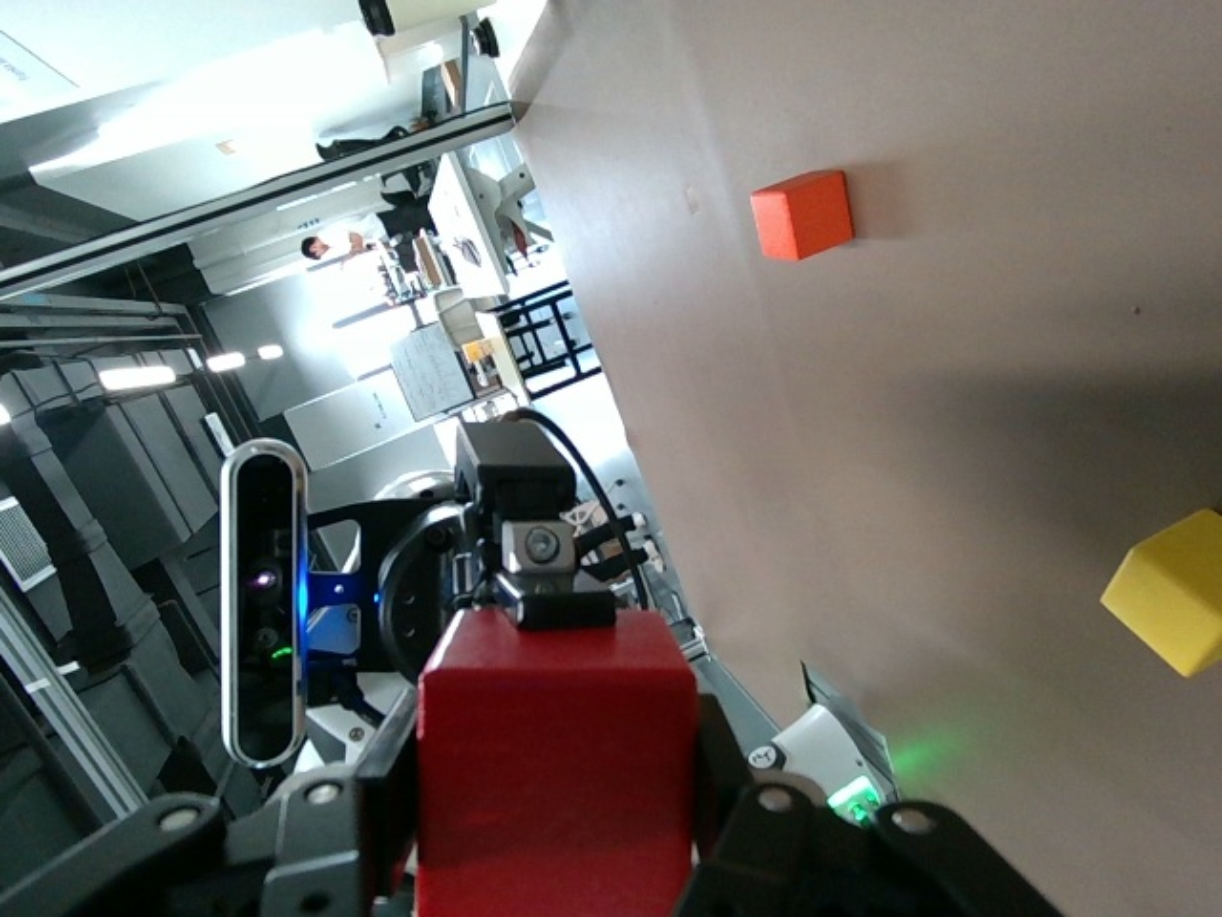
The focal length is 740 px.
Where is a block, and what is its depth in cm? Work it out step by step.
Position in the image: (554, 767)
Edge pixels: (419, 763), (694, 763)
Size in the image = 694 - 419 = 275 px
Physical size ≈ 4.9 cm
Distance = focal length · physical size / size in the image = 740 · 4.9 / 275 = 13.2 cm
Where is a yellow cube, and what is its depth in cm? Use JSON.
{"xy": [1169, 595], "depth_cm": 33.6}
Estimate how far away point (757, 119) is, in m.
0.589
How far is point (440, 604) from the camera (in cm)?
25.9
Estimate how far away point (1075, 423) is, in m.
0.409
